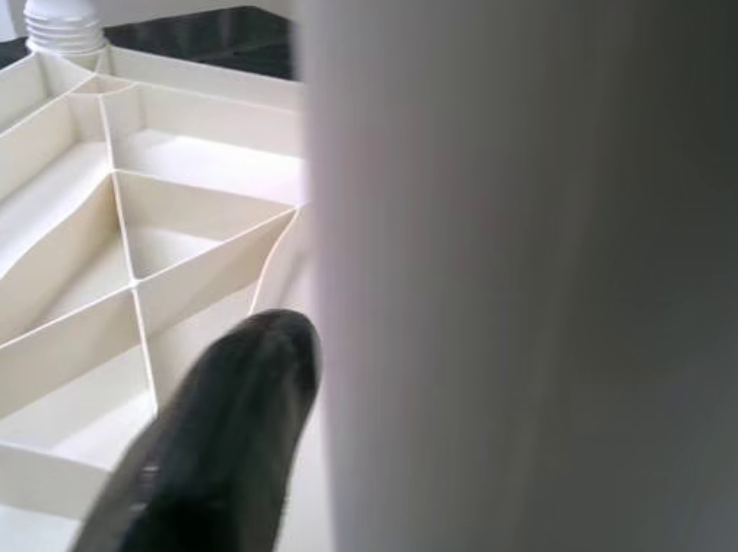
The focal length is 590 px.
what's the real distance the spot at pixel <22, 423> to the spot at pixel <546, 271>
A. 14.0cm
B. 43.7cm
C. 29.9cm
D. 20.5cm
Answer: D
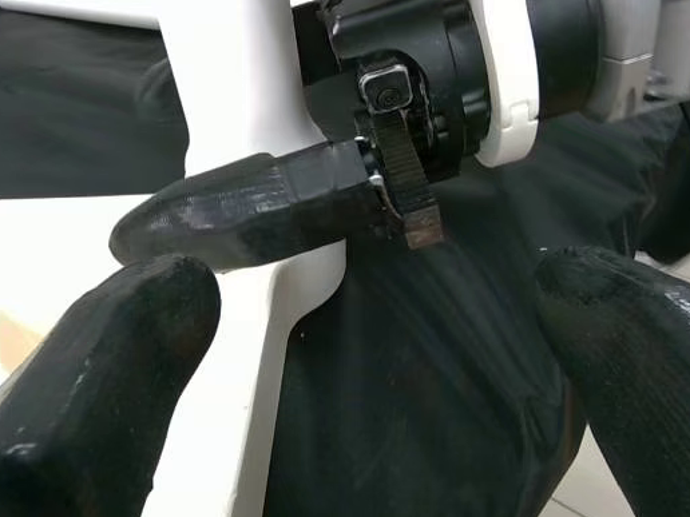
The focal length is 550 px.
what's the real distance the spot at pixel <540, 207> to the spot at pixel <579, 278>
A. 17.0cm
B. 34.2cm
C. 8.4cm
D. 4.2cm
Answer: A
